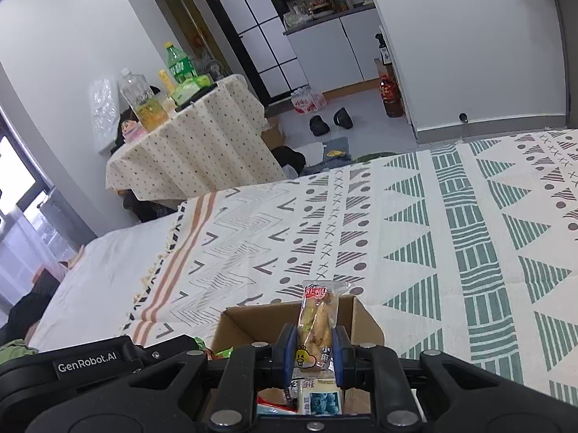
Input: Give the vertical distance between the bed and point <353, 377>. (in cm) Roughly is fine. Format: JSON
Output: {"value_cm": 21}
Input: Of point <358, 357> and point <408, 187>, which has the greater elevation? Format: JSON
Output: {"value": "point <358, 357>"}
